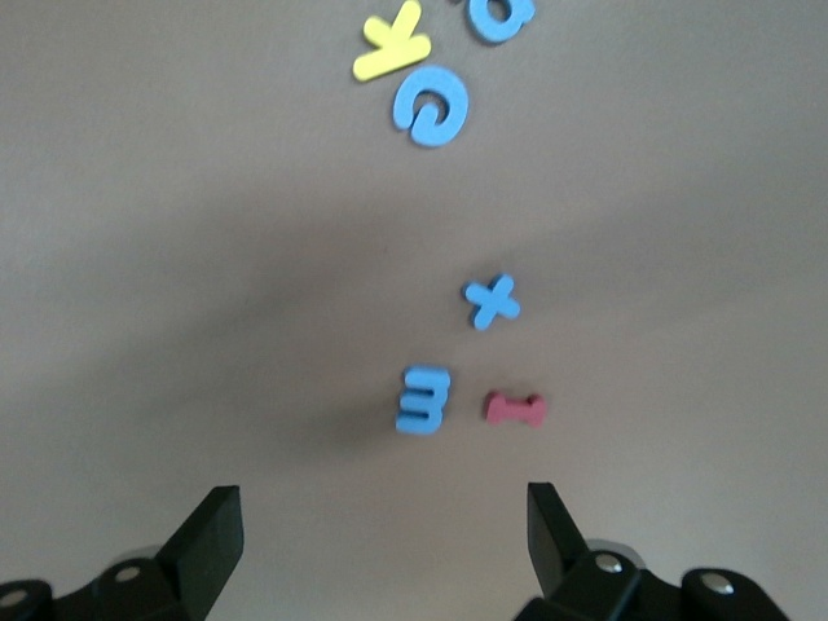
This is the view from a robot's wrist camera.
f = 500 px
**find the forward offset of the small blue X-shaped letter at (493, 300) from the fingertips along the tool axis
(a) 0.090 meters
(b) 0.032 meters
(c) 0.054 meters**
a

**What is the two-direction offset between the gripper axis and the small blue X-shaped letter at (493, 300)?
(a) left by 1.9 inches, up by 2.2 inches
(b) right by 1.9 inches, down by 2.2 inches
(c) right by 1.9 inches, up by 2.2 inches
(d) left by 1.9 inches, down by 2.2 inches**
c

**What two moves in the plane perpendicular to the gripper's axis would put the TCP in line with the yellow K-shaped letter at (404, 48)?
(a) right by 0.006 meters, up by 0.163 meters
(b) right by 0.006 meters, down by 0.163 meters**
a

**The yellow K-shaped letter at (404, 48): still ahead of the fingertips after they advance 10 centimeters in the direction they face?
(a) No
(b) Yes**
a

